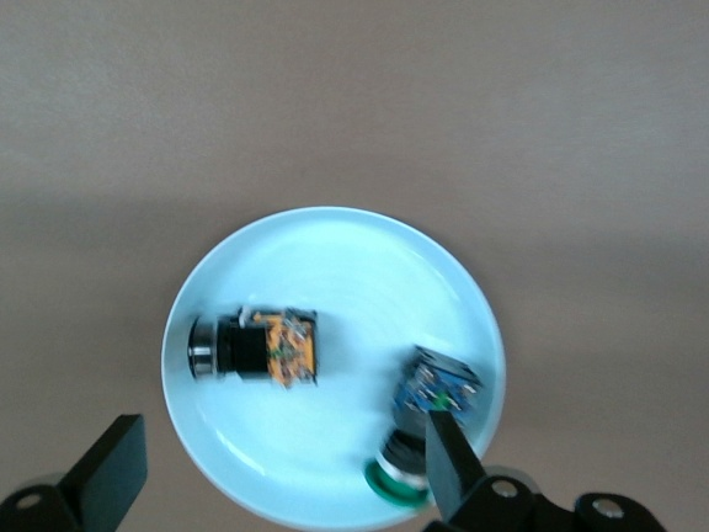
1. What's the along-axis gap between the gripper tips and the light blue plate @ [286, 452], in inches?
4.4 in forward.
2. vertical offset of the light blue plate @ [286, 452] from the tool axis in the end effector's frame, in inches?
2.8 in down.
